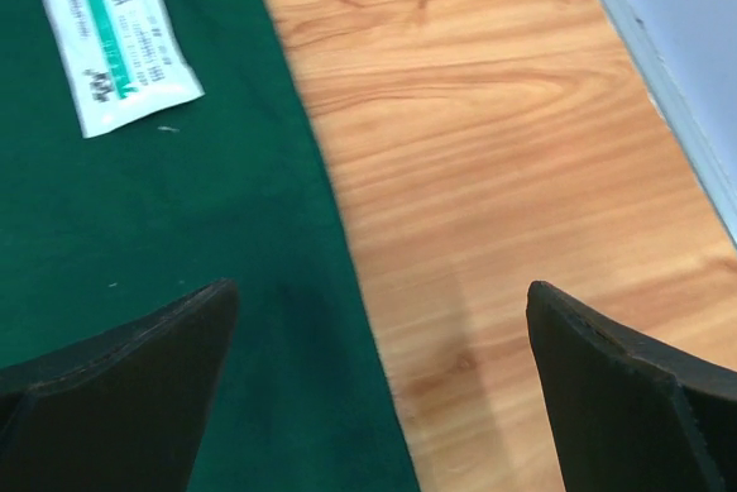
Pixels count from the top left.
gripper lateral delta to the green cloth seen at [119, 221]: left by 4 inches
the green cloth seen at [119, 221] camera range: 7 inches
